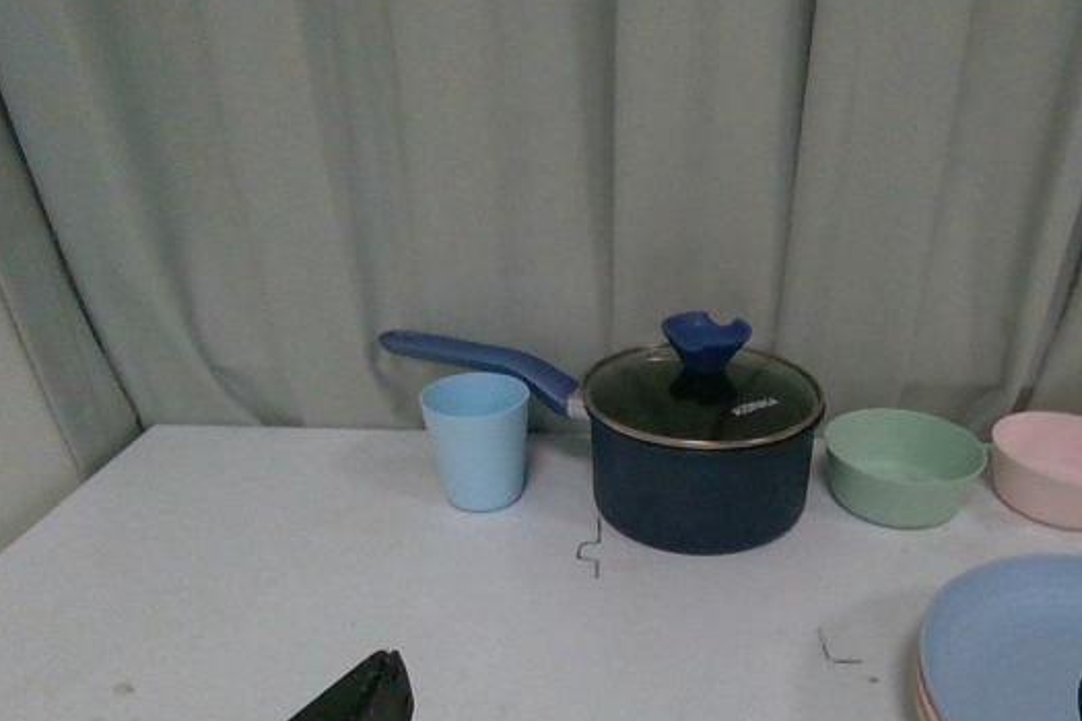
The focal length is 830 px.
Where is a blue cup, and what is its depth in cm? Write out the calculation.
Location: (477, 413)
Edge pixels: (475, 373), (475, 511)
Apparent span = 511 - 373 = 138 px
Actual span: about 10.1 cm
Depth = focal length * actual span / apparent span = 830 * 10.1 / 138 = 60.7 cm
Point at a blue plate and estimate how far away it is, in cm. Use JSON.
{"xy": [1012, 629], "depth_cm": 47.4}
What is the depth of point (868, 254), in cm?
59.5
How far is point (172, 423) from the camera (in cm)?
71.3
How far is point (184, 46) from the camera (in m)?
0.53
